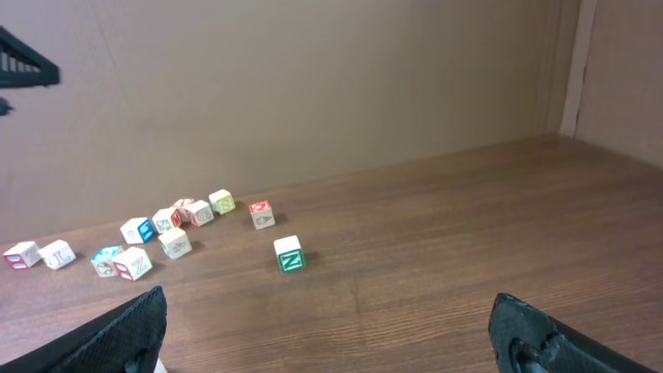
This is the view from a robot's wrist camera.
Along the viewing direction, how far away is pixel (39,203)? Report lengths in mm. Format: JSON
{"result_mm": 593}
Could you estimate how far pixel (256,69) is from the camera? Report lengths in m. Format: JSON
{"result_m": 0.546}
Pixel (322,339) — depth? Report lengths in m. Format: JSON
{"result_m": 0.311}
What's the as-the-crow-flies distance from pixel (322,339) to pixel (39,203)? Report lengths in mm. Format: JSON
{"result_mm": 593}
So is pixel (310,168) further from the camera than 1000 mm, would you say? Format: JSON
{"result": false}
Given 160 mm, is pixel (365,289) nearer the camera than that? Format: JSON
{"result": false}
